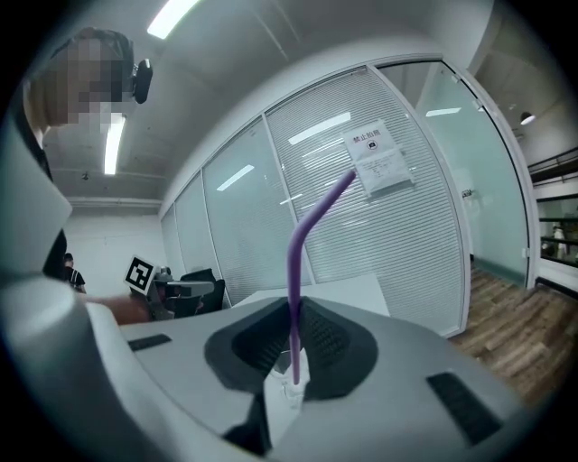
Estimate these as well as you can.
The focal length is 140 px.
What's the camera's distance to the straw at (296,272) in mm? 97 millimetres.
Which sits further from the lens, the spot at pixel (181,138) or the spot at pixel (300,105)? The spot at pixel (181,138).
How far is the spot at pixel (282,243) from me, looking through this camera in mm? 1096 millimetres.
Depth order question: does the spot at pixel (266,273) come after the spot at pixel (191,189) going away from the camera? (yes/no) No.
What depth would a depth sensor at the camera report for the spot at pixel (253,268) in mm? 1245 millimetres.
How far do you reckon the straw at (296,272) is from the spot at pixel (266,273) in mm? 1166 millimetres.
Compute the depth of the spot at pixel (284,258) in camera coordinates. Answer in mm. 1097 millimetres.
